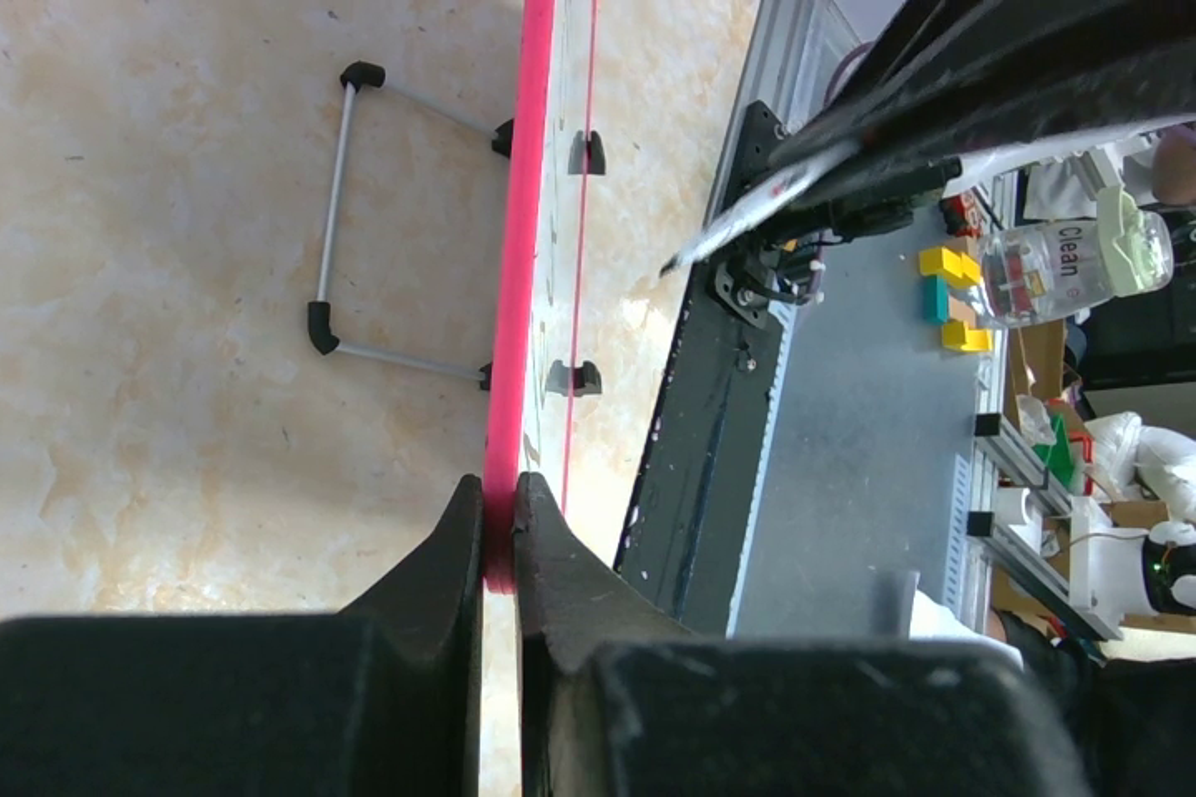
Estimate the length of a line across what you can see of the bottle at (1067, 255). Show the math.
Actual size ≈ 10.3 cm
Edge pixels: (1057, 222), (1084, 308)
Apparent size = √((1084 - 1057)² + (308 - 222)²) = 90 px
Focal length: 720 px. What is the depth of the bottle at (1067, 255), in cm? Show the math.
Distance from the camera = focal length × actual size / apparent size = 720 × 10.3 / 90 = 82.4 cm
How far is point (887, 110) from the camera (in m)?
0.227
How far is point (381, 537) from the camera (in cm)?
36.2
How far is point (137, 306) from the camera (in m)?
0.303
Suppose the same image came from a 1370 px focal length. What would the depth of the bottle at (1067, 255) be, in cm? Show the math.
Distance from the camera = focal length × actual size / apparent size = 1370 × 10.3 / 90 = 156.8 cm
